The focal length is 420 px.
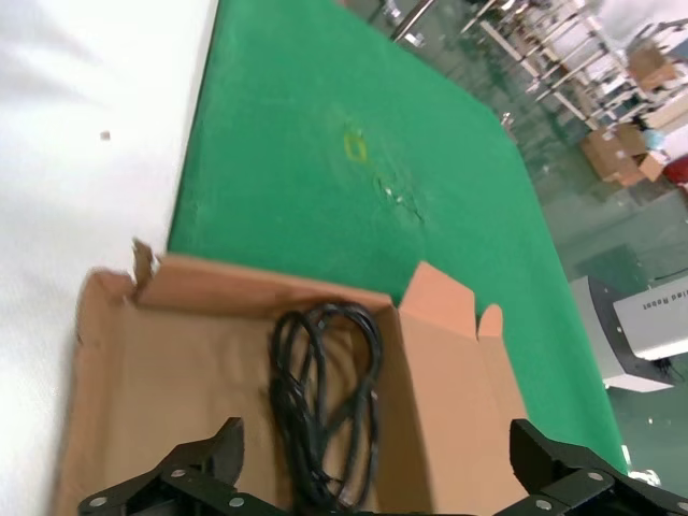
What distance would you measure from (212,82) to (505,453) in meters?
0.448

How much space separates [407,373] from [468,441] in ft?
0.323

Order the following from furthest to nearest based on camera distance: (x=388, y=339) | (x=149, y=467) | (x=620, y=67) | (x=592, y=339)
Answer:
(x=620, y=67) > (x=592, y=339) > (x=388, y=339) > (x=149, y=467)

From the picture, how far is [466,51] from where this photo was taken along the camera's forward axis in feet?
12.063

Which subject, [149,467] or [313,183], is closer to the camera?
[149,467]

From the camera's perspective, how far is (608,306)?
2.095 m

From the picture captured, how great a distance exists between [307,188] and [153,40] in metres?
0.192

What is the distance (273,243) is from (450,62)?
11.565 ft

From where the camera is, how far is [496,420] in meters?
0.413

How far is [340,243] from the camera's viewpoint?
39.8cm

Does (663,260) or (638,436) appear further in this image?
(663,260)

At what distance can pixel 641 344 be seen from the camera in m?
2.000

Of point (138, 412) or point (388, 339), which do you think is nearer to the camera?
point (138, 412)

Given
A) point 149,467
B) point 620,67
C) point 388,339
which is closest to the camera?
point 149,467

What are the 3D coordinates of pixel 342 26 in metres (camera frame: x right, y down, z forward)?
(-0.006, -0.338, 0.603)

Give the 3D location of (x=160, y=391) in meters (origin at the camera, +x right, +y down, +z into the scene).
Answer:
(-0.108, 0.076, 0.243)

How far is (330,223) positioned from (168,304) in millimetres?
182

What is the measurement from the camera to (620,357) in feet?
6.262

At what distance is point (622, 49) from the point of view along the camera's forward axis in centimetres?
440.7

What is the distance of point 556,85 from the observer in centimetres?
427.7

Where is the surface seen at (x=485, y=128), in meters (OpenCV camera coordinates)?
(0.254, -0.241, 0.766)

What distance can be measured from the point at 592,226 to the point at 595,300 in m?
1.811

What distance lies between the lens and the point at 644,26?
441.9 centimetres
